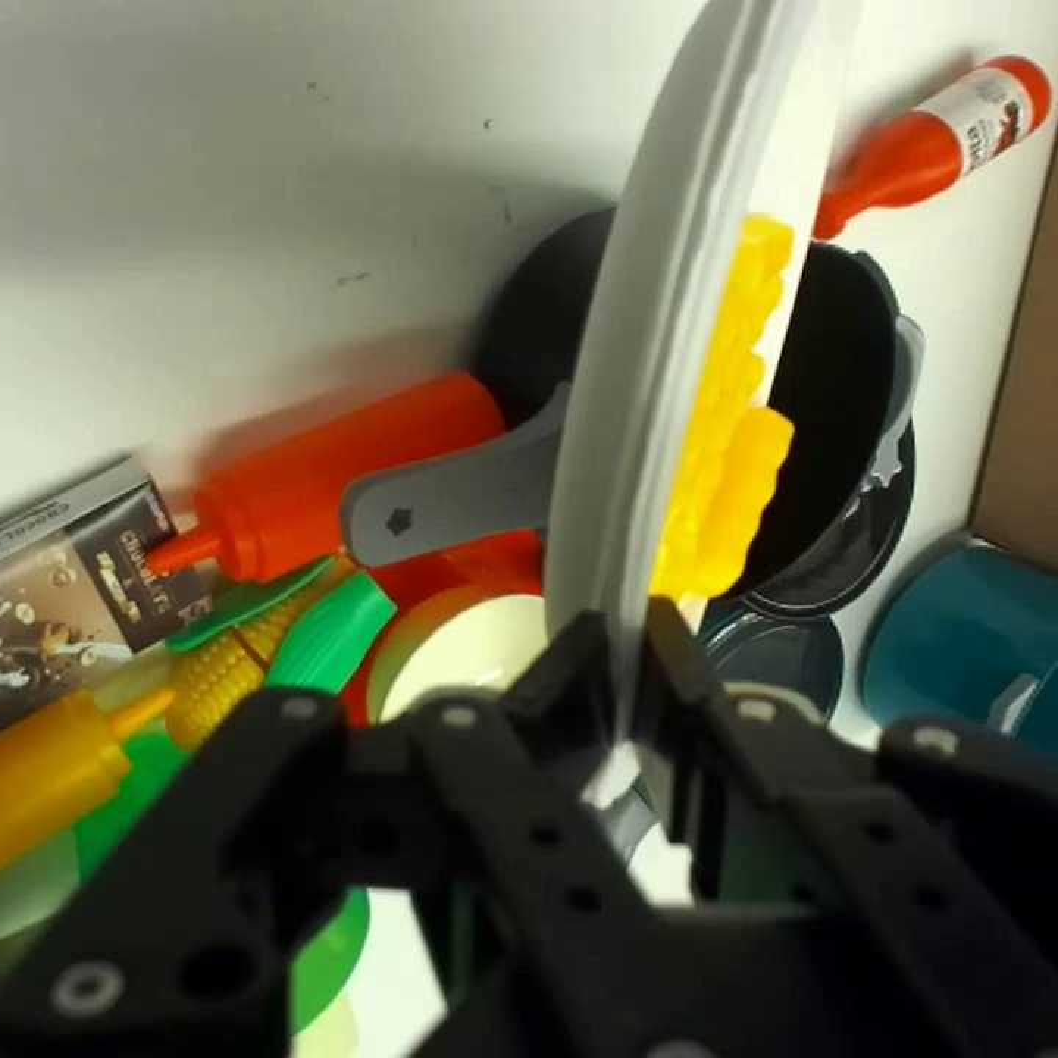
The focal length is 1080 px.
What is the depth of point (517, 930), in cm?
8.5
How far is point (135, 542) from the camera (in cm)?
30.4
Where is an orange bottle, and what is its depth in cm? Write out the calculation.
Location: (991, 108)
Edges: (904, 114), (949, 185)
Span in pixels = √((949 - 904)² + (185 - 114)²) = 84 px
Physical span ≈ 3.1 cm
Distance = focal length · physical span / span in pixels = 1080 · 3.1 / 84 = 39.9 cm
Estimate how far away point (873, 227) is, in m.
0.434
